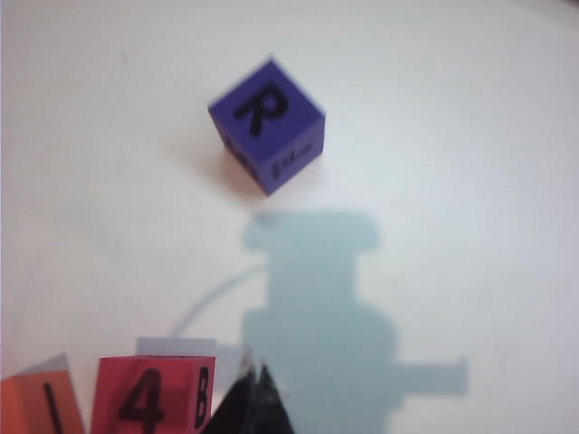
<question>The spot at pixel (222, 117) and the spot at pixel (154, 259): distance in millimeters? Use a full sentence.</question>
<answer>The estimated distance from the spot at pixel (154, 259) to the spot at pixel (222, 117) is 108mm.</answer>
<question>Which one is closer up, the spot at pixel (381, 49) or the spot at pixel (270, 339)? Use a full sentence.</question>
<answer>Of the spot at pixel (381, 49) and the spot at pixel (270, 339), the shallower in depth is the spot at pixel (270, 339).</answer>
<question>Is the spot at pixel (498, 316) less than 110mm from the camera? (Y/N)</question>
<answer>N</answer>
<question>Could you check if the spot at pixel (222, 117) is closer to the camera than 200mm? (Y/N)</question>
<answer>N</answer>
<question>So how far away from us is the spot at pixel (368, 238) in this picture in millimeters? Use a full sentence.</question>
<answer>Relative to the camera, the spot at pixel (368, 238) sits at a depth of 276mm.</answer>
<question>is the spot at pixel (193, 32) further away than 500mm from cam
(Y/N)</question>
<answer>N</answer>
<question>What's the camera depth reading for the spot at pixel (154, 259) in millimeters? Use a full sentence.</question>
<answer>Relative to the camera, the spot at pixel (154, 259) sits at a depth of 278mm.</answer>
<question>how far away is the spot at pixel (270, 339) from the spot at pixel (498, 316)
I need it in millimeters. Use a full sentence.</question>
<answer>The estimated distance from the spot at pixel (270, 339) to the spot at pixel (498, 316) is 145mm.</answer>
